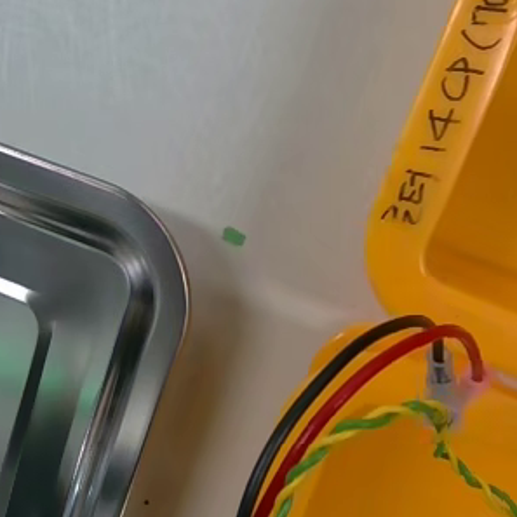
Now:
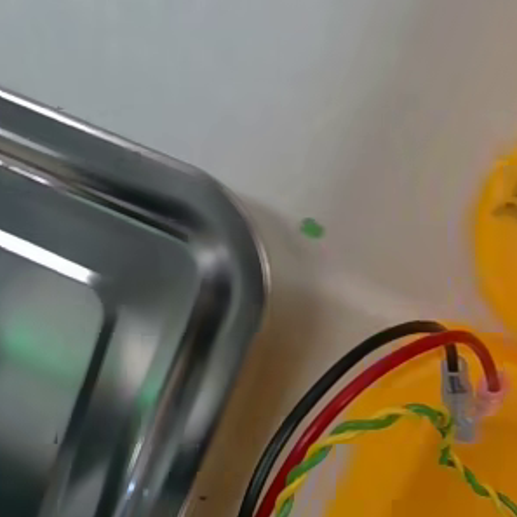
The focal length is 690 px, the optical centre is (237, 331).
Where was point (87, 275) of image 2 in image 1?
[24, 293]
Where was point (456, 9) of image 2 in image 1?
[356, 21]
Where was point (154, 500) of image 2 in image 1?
[93, 507]
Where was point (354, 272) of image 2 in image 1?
[276, 277]
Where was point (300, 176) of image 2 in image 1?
[219, 187]
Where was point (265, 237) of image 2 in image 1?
[189, 247]
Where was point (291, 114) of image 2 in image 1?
[207, 127]
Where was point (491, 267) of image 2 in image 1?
[380, 267]
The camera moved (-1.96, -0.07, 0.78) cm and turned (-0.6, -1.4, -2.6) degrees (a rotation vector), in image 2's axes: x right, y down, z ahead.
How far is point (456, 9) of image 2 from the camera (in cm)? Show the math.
Same point in image 1: (356, 21)
Lens distortion: small
With the camera's turn undone = (356, 21) rotated by (0.6, 1.4, 2.6) degrees = (388, 17)
Shift in x = 388 - 456 = -68 px
Pixels from centre = 388 - 237 = 151 px
Depth = (focal length · move right - pixels from centre · move ahead) / shift = (690 · (-1.96) - 151 · 0.78) / (-68) = (-1352.4 - 117.78) / (-68) = -1470.18 / (-68) = 21.6 cm
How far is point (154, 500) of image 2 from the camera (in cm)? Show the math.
Same point in image 1: (93, 507)
Lens distortion: small
With the camera's turn undone = (93, 507) rotated by (0.6, 1.4, 2.6) degrees = (103, 492)
Shift in x = 103 - 154 = -51 px
Pixels from centre = 103 - 237 = -134 px
Depth = (focal length · move right - pixels from centre · move ahead) / shift = (690 · (-1.96) - (-134) · 0.78) / (-51) = (-1352.4 - (-104.52)) / (-51) = -1247.88 / (-51) = 24.5 cm
